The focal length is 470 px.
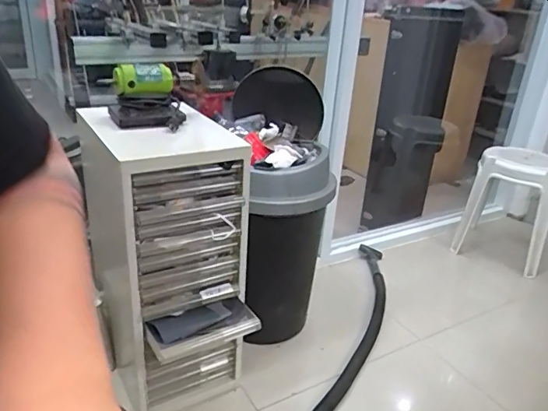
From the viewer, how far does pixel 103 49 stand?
1525 mm

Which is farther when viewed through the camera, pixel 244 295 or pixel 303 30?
pixel 303 30

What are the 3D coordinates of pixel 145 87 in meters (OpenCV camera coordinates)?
(-0.296, -0.271, 1.080)

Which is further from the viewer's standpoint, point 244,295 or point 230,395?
point 230,395

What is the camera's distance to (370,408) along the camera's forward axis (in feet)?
4.288

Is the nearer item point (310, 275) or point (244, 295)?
point (244, 295)

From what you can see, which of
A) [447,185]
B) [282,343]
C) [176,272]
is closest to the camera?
[176,272]

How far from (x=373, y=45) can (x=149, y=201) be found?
73.72 inches

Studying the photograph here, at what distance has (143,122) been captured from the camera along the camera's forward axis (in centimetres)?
107.3

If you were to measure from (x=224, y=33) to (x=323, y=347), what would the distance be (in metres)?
1.058

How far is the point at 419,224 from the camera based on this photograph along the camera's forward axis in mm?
2132

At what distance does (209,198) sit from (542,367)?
3.741 feet

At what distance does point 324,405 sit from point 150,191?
0.705m

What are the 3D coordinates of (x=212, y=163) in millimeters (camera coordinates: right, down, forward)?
(-126, -86, 967)

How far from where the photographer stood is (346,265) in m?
1.903

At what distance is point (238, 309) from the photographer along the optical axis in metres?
1.139

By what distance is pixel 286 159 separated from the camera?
4.084ft

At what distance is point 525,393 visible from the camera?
4.429 feet

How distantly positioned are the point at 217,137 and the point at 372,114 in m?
1.558

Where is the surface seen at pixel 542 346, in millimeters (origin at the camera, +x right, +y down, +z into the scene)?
(834, 437, 1460)

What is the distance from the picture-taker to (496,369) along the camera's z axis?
142.5 cm

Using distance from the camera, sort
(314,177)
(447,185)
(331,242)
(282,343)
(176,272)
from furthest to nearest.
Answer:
1. (447,185)
2. (331,242)
3. (282,343)
4. (314,177)
5. (176,272)

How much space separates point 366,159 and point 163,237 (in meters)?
1.978
